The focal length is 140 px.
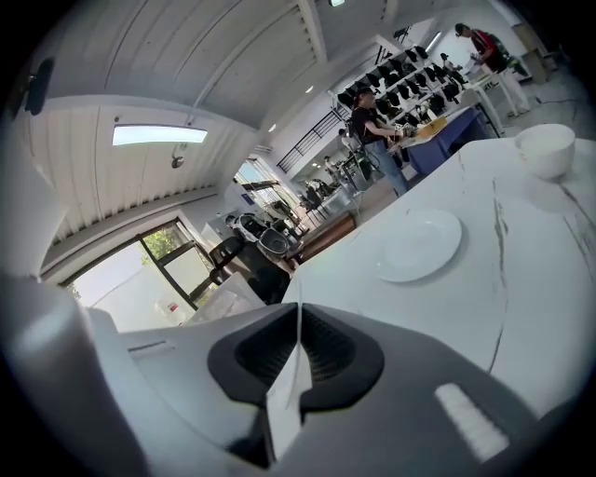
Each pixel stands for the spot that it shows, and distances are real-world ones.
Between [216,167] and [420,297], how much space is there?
12.192 feet

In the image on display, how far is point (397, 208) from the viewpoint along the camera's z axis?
1.018 feet

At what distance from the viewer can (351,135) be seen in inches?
56.68

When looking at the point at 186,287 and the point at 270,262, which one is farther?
the point at 186,287

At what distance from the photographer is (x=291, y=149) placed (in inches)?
180.10

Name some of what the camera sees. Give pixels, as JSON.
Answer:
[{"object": "white bowl", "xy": [545, 149]}]

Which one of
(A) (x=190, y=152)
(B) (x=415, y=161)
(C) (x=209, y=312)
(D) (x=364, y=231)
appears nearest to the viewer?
(D) (x=364, y=231)

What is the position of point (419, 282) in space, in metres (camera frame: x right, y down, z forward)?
(0.142, 0.057, 0.134)

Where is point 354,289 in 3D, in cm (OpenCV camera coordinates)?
(8.8, 8.9, 21.5)

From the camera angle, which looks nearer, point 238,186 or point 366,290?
point 366,290

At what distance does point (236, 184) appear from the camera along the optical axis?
414.0cm

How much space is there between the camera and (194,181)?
2.502 m

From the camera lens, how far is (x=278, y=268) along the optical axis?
1279 mm

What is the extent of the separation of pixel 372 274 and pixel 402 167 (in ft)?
7.702

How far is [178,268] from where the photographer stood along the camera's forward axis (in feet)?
6.762

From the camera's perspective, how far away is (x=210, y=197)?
311.6cm

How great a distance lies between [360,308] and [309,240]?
2816 millimetres

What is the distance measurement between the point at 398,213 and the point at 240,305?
768 mm
